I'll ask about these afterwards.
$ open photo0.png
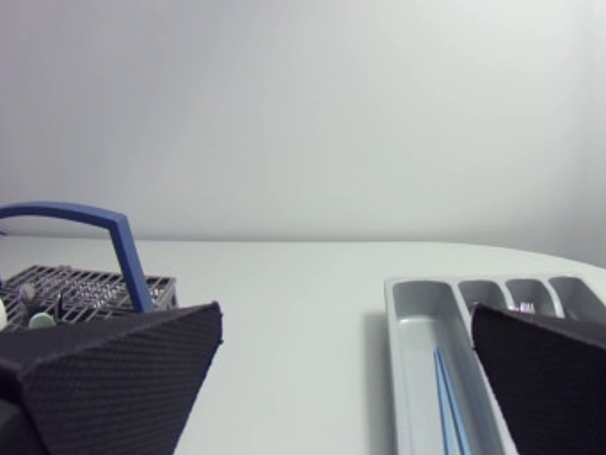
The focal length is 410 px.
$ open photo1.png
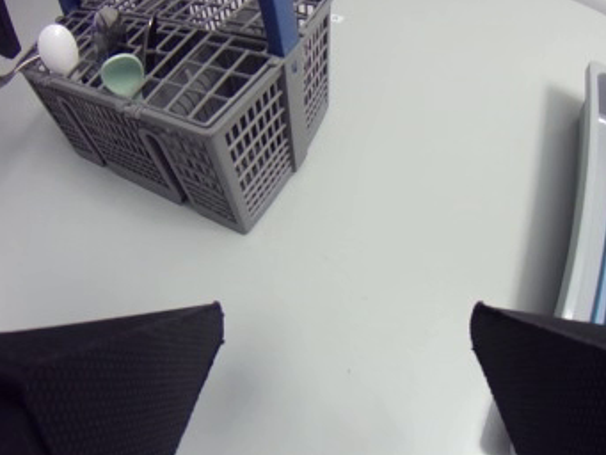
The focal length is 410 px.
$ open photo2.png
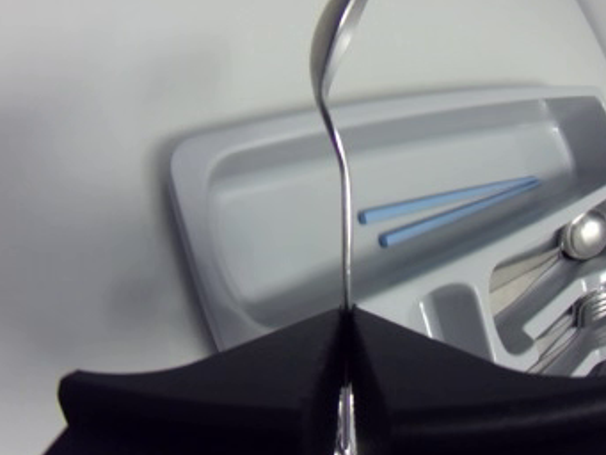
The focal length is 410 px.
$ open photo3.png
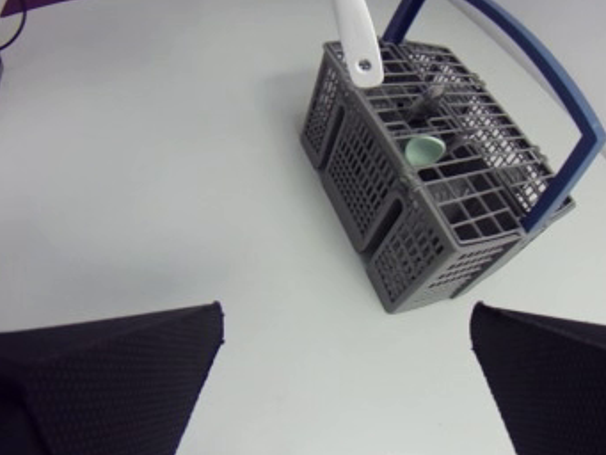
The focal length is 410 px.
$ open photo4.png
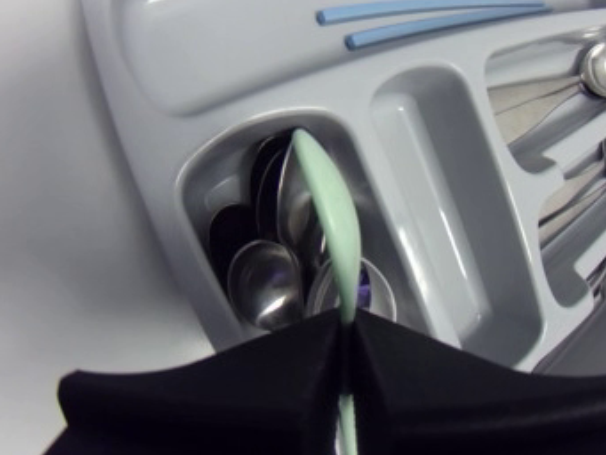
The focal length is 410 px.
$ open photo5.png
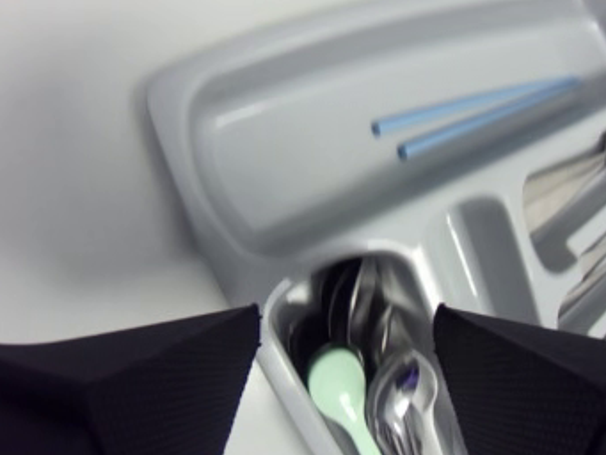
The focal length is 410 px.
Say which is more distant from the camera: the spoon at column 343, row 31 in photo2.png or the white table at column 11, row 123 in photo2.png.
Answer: The white table.
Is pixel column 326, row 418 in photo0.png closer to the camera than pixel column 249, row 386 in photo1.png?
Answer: No.
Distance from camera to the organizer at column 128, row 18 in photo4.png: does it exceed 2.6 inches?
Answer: Yes.
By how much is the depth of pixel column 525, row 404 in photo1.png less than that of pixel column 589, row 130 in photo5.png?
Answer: 3.8 inches.
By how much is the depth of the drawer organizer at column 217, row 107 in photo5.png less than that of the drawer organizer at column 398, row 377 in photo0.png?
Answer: 6.9 inches.
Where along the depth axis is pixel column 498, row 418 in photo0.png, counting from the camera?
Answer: 10.9 inches.
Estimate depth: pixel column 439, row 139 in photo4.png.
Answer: 6.2 inches.
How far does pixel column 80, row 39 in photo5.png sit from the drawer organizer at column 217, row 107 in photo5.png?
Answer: 3.1 inches.
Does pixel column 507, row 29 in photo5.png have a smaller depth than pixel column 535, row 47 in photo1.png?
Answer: Yes.
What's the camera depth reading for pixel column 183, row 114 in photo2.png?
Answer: 7.4 inches.
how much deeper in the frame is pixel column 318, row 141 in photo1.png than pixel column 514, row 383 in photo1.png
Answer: 10.2 inches.
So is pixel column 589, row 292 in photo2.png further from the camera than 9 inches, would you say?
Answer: Yes.
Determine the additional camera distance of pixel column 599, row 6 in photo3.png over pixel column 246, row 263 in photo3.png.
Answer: 6.0 inches.
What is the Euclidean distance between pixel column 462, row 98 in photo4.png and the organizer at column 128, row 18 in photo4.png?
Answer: 5.3 inches.
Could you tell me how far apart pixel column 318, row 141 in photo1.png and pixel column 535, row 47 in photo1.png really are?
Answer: 11.9 inches.
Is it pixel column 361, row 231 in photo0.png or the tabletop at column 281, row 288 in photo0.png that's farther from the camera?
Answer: Pixel column 361, row 231 in photo0.png.
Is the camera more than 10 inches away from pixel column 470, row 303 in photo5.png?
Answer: No.
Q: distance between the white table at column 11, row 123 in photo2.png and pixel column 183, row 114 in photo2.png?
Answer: 3.5 inches.
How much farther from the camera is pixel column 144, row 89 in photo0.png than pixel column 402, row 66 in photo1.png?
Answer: 14.9 inches.
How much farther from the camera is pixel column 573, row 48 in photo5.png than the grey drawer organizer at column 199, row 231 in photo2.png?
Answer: 3.2 inches.
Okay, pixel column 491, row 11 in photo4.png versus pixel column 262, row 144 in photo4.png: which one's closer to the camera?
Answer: Pixel column 262, row 144 in photo4.png.
